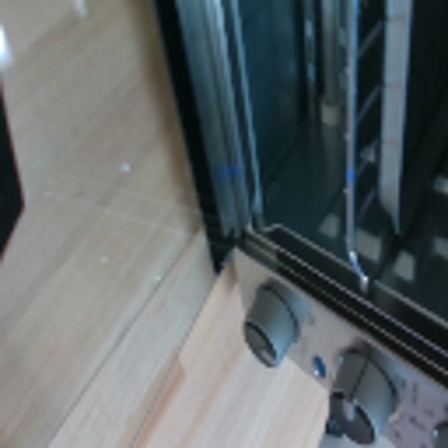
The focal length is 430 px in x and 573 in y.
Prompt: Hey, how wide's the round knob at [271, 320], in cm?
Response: ~3.0 centimetres

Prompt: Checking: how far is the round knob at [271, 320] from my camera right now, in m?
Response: ~0.279 metres

